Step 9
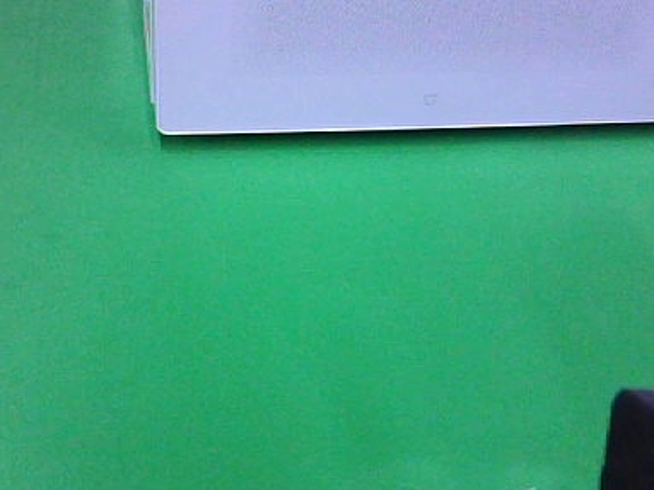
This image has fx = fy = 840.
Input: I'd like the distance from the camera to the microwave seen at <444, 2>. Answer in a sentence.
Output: The distance between the camera and the microwave seen at <444, 2> comes out to 49.0 centimeters.
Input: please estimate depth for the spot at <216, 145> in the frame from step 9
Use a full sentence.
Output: Measured from the camera, the spot at <216, 145> in the frame from step 9 is 54.3 centimeters away.
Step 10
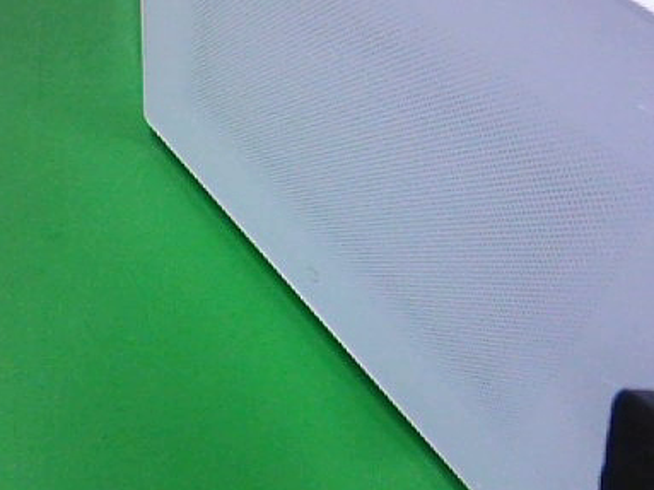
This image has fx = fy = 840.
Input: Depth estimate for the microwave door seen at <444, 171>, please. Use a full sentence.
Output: The z-distance from the camera to the microwave door seen at <444, 171> is 31.3 centimeters.
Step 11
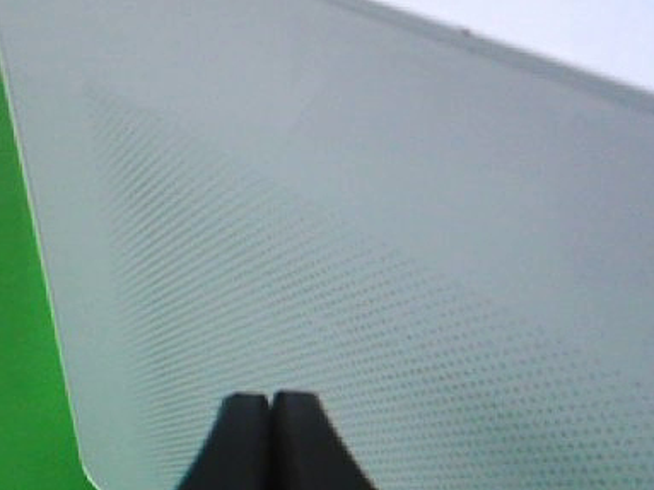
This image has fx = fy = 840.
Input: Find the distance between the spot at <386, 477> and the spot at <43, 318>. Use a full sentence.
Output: The distance from the spot at <386, 477> to the spot at <43, 318> is 31.7 centimeters.
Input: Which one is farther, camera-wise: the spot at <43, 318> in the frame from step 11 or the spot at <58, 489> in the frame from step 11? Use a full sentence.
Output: Of the spot at <43, 318> in the frame from step 11 and the spot at <58, 489> in the frame from step 11, the more remote from the camera is the spot at <43, 318> in the frame from step 11.
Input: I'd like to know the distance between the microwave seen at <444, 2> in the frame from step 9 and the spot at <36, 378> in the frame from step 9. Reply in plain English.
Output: Straight-line distance, the microwave seen at <444, 2> in the frame from step 9 to the spot at <36, 378> in the frame from step 9: 30.5 centimeters.
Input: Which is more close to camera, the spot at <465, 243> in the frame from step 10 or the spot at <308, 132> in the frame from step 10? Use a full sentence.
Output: In the comparison between the spot at <465, 243> in the frame from step 10 and the spot at <308, 132> in the frame from step 10, the closer to the camera is the spot at <465, 243> in the frame from step 10.
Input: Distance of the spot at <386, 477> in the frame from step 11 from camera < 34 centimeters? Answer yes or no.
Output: Yes.
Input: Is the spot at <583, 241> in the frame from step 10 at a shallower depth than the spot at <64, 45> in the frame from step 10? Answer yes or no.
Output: Yes.
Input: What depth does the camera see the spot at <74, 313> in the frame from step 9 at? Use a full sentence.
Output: The spot at <74, 313> in the frame from step 9 lies at roughly 44.4 centimeters from the camera.
